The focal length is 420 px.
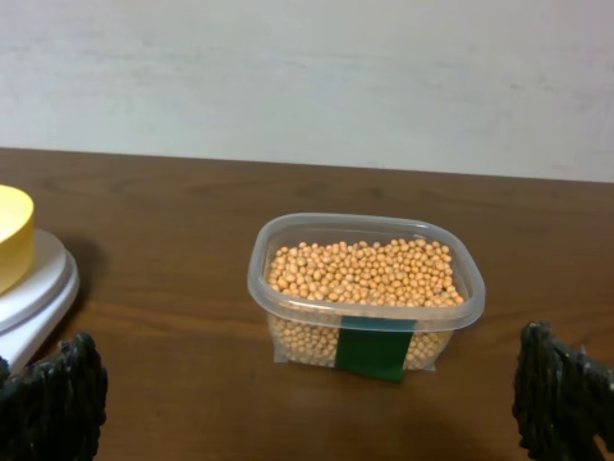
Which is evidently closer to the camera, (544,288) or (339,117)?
(544,288)

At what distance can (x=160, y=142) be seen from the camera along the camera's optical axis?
0.604m

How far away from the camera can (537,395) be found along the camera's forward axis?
83mm

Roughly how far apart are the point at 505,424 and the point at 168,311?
263 millimetres

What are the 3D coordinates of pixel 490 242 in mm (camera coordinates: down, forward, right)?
(13, 460, 203)

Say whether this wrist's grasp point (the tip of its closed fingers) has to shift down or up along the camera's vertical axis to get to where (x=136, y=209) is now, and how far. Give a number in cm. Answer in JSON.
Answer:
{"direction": "up", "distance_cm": 5.9}

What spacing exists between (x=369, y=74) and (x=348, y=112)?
0.183 ft

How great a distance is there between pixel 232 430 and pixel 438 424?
13.3 centimetres

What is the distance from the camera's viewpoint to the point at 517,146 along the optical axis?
607mm

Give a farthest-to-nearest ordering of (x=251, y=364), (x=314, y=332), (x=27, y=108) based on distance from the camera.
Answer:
(x=27, y=108)
(x=251, y=364)
(x=314, y=332)

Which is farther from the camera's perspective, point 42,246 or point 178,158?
point 178,158

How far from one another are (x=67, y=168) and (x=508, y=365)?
585 millimetres

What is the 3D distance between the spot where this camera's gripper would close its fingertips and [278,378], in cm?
21.2

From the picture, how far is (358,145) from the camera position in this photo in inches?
23.90

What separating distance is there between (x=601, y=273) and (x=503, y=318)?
0.483 ft

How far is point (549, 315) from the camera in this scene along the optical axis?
36.2cm

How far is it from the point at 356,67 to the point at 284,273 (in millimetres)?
360

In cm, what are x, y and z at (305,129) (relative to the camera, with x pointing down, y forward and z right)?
(-14.4, 59.4, -0.3)

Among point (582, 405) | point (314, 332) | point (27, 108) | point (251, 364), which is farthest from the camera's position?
point (27, 108)

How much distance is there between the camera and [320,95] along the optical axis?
57.0cm

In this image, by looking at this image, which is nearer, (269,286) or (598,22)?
(269,286)

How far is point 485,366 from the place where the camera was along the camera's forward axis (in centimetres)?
31.2

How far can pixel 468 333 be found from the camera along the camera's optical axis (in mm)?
340

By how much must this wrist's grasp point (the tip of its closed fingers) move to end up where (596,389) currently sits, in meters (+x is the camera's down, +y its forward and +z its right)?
(-0.008, -0.025, 0.050)

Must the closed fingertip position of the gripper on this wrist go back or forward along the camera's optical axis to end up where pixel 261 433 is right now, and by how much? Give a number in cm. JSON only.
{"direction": "forward", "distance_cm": 16.4}

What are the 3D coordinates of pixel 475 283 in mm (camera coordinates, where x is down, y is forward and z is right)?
(36, 282, 114)

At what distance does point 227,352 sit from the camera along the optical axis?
0.312 m
